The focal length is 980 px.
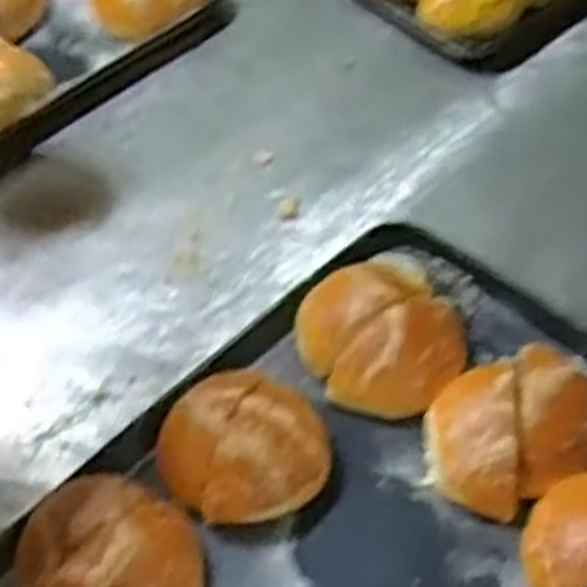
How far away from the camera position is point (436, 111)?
3.174ft

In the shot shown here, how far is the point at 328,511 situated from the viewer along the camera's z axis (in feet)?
2.428

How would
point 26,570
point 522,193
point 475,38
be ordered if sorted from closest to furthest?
point 26,570, point 522,193, point 475,38

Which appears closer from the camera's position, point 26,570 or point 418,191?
point 26,570

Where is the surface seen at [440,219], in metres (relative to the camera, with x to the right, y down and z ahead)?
(0.134, -0.067, 0.891)

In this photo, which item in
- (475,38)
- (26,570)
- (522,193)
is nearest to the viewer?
(26,570)

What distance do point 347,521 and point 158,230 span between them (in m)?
0.335

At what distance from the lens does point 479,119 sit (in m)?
0.953

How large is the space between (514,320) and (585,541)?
0.703ft

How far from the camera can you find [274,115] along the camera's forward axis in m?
0.995

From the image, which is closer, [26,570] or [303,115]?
[26,570]

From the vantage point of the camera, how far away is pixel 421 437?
0.768m

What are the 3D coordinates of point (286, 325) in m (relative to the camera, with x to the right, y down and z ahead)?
(-0.006, 0.027, 0.829)

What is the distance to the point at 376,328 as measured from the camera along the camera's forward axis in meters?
0.764

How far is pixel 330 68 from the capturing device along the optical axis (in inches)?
40.29

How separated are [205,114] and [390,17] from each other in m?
0.223

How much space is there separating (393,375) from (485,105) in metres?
0.337

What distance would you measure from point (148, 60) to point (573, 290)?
503 millimetres

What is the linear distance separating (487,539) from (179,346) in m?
0.303

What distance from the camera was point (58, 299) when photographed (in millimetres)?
883

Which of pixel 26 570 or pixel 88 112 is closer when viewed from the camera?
pixel 26 570

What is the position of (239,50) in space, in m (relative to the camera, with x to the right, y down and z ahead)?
(-0.058, -0.263, 1.060)

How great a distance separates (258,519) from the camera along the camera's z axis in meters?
0.715
